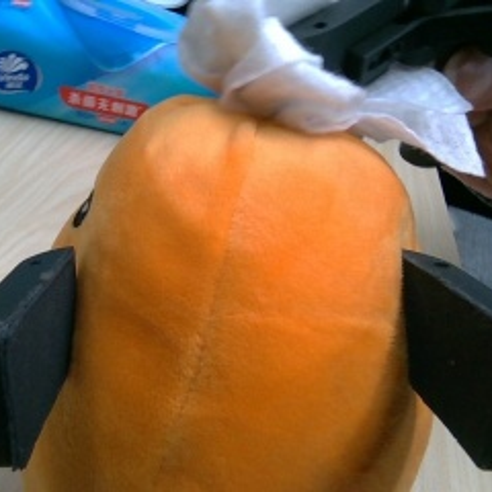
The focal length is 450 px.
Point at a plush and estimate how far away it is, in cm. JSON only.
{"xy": [240, 230], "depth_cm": 7.8}
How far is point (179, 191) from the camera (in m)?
0.081
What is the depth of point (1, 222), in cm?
24.0
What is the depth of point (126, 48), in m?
0.290
